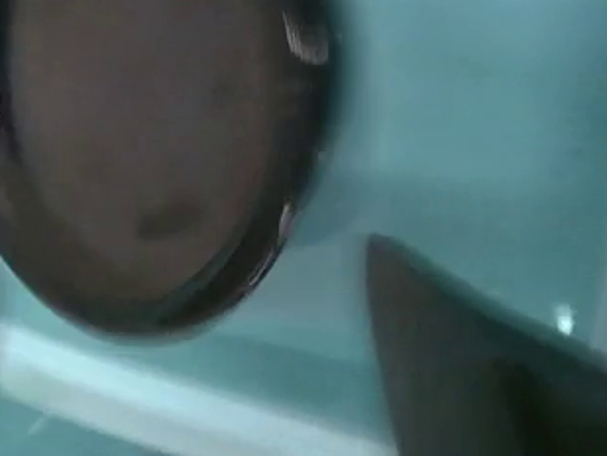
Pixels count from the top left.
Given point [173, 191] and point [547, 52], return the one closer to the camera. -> Point [547, 52], I think.
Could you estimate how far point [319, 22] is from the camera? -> Roughly 20.3 centimeters from the viewpoint.
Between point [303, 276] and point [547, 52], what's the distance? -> My estimate is 9.5 centimeters.
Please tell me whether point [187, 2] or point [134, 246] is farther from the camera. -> Point [134, 246] is more distant.
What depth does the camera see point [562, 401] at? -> It's roughly 7.7 centimeters from the lens.
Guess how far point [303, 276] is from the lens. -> It's roughly 23.9 centimeters from the lens.
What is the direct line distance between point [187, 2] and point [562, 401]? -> ~16.3 centimeters
